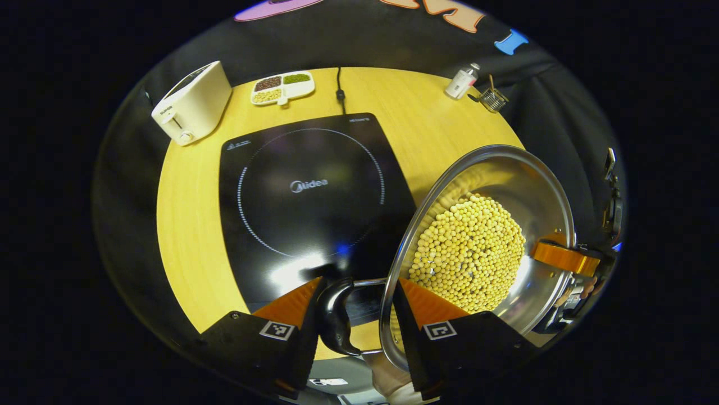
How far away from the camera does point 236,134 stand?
0.909 ft

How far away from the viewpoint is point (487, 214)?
6.68 inches

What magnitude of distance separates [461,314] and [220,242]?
31.5 centimetres

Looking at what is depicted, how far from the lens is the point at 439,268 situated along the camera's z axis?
0.156 m

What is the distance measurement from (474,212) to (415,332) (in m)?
0.159

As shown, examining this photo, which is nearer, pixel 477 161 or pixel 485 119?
pixel 477 161

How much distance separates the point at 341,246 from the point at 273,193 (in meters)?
0.114

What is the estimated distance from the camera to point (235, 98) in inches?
12.05

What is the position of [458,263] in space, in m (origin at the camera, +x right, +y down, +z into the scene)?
(0.101, 0.066, 0.157)

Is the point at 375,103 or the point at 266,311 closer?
the point at 266,311

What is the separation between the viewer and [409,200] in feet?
0.797

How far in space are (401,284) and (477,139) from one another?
48.1 centimetres

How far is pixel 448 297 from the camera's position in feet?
0.485

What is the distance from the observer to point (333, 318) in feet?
0.324

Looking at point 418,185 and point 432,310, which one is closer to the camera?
point 432,310

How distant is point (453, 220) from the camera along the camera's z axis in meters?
0.168

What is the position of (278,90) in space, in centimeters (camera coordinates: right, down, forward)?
(-19.7, -31.7, 31.3)
